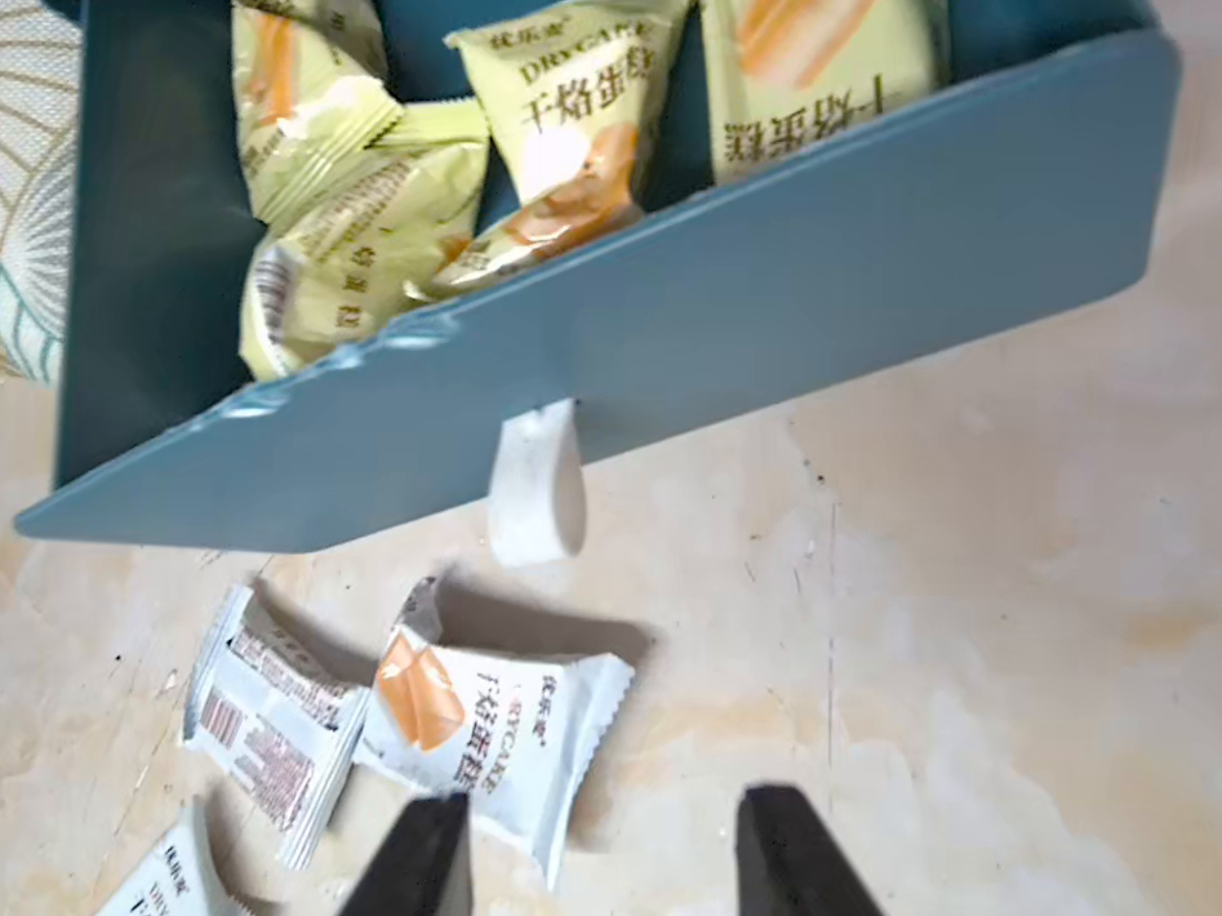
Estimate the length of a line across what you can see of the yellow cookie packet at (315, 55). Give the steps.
Actual size ≈ 3.8 cm
Edges: (233, 67), (383, 47)
Size in the image = sqrt((383 - 233)^2 + (67 - 47)^2) = 151 px
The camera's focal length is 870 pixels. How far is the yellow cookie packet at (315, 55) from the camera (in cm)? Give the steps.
Distance = focal length * actual size / size in the image = 870 * 3.8 / 151 = 21.9 cm
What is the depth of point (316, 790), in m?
0.266
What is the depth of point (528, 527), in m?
0.134
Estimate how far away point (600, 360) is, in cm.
13.3
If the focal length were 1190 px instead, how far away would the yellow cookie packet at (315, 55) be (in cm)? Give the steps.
Distance = focal length * actual size / size in the image = 1190 * 3.8 / 151 = 29.9 cm
